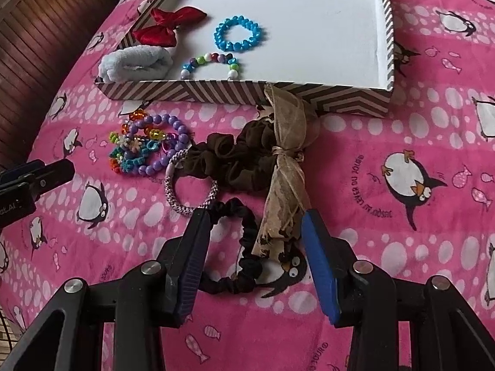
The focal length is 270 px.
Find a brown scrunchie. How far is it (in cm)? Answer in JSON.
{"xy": [243, 165], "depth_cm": 20.1}
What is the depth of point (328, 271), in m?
0.076
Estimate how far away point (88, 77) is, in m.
0.359
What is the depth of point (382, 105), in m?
0.186
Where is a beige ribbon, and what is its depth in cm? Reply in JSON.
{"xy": [286, 205], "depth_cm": 15.9}
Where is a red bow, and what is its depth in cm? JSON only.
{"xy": [158, 35], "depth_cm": 29.3}
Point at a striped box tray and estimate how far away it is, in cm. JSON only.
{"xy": [325, 20], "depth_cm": 27.3}
